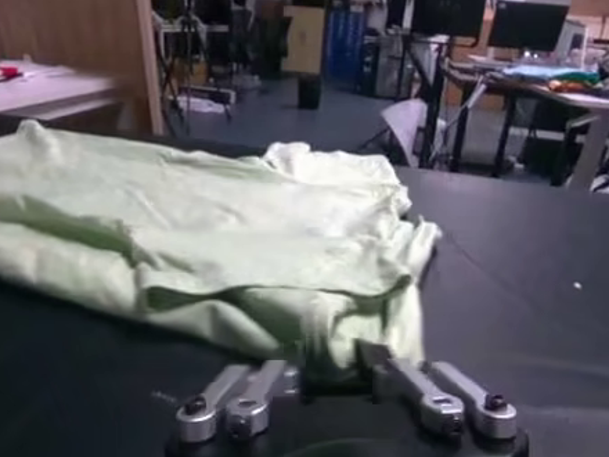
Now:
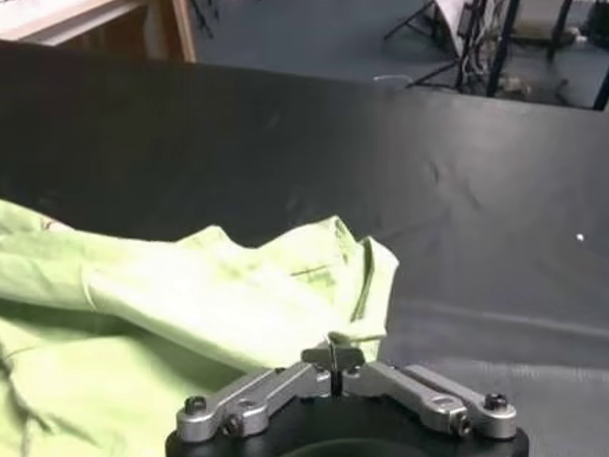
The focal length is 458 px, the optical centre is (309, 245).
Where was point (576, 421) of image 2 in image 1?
out of view
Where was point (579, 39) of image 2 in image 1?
[517, 166]
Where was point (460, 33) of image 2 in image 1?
[414, 152]
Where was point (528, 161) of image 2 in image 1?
[507, 224]
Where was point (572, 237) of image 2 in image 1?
[567, 288]
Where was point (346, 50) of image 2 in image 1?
hidden
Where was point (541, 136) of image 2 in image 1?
[515, 205]
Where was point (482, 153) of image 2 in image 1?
[461, 216]
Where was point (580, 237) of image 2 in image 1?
[575, 288]
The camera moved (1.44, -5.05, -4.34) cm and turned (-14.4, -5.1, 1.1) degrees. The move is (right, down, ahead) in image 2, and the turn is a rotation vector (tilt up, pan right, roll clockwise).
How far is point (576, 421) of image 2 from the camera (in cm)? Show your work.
Match in image 1: out of view, so can't triangulate
Depth by eye ≈ 25.6 cm
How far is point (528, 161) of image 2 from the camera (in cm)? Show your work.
Match in image 1: (507, 224)
Lens distortion: small
Without the rotation = (507, 224) rotated by (14.4, 5.1, -1.1) degrees = (567, 96)
Parallax in y = 96 - 161 = -65 px
Pixels from centre = 96 - 245 = -149 px
Depth = (focal length × move down - pixels from centre × move ahead) / parallax = (458 × (-5.05) - (-149) × (-4.34)) / (-65) = (-2312.9 - 646.66) / (-65) = -2959.56 / (-65) = 45.5 cm
